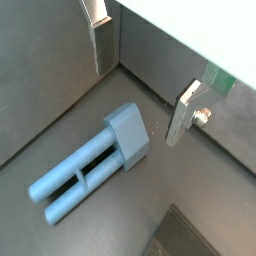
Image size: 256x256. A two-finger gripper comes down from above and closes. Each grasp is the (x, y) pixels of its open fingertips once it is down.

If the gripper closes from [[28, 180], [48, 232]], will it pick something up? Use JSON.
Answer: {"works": false, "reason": "off_balance"}

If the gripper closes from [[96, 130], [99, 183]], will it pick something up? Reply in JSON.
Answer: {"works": true}

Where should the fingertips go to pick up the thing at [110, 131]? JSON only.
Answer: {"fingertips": [[83, 142], [118, 183]]}

